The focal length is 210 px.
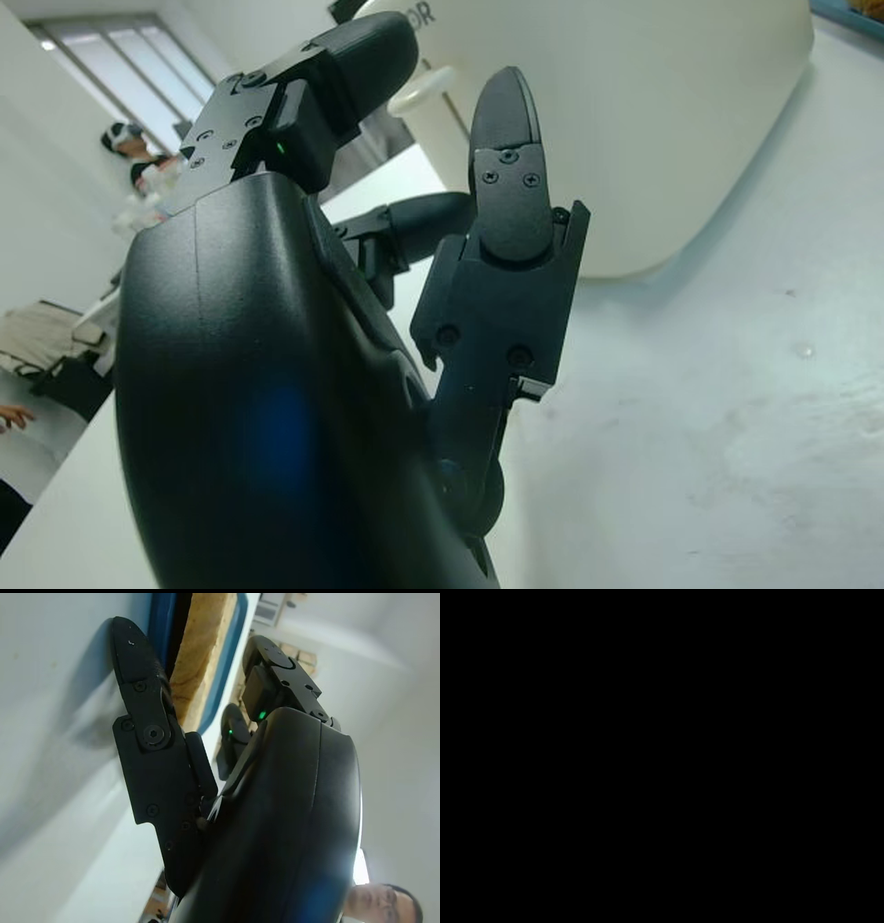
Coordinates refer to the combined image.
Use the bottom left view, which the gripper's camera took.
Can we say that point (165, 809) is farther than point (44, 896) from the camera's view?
No

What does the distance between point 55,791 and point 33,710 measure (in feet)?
0.126

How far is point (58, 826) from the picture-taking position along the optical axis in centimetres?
9.9

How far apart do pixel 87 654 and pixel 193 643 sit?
0.160ft

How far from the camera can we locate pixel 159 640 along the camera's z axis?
0.105 metres

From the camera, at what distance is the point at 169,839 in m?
0.073

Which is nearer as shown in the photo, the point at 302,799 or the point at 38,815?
the point at 302,799

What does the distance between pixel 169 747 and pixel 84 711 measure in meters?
0.042

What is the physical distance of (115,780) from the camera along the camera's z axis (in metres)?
0.132

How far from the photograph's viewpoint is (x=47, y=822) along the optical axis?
90 mm

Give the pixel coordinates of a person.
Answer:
(374, 902)

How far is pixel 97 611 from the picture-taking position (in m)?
0.074

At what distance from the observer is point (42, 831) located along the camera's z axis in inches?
3.54

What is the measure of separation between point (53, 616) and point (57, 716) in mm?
32

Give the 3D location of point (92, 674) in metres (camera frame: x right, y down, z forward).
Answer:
(-0.049, -0.033, 0.083)

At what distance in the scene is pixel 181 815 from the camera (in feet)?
0.244

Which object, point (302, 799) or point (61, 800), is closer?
point (302, 799)

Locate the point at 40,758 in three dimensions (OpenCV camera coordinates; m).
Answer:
(-0.064, 0.001, 0.075)
